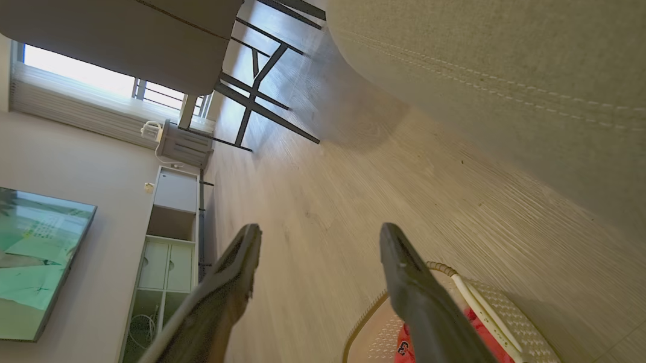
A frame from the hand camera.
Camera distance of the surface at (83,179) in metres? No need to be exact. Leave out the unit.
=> 2.5
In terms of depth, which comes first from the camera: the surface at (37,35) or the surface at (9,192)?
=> surface at (37,35)
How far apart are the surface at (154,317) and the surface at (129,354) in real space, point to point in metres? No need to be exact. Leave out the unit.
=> 0.2
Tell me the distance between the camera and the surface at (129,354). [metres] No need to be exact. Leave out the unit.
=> 1.6
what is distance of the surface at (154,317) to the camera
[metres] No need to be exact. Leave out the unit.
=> 1.7
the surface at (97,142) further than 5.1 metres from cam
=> No.
